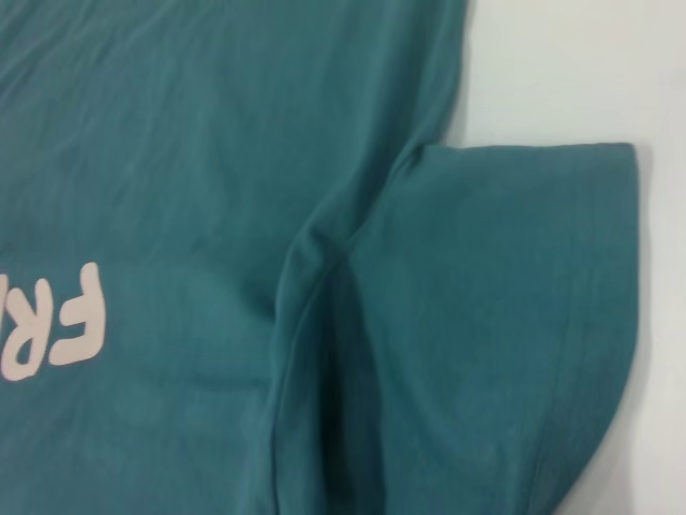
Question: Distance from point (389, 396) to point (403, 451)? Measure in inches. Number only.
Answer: 0.7

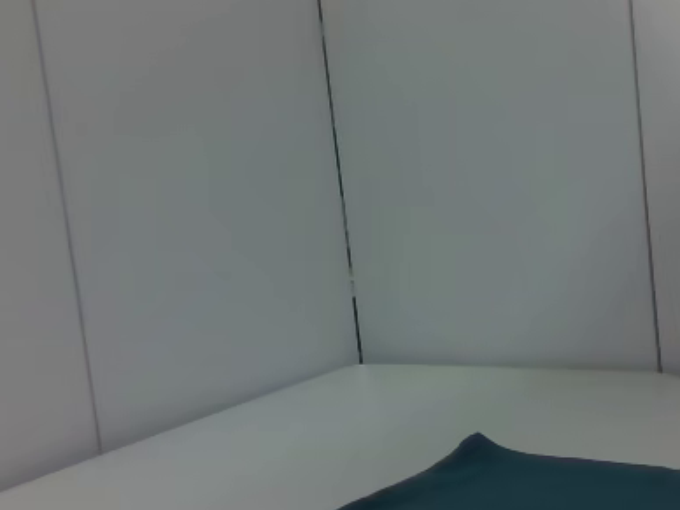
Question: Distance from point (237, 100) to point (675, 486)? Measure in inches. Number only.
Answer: 26.6

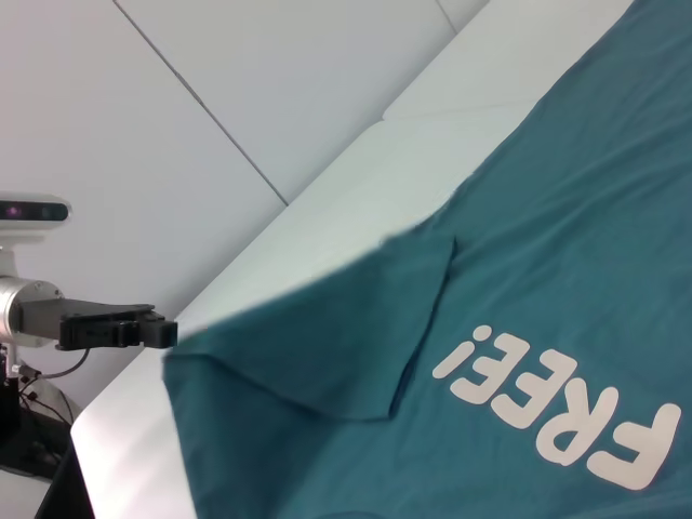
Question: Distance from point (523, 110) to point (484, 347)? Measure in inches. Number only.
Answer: 13.3

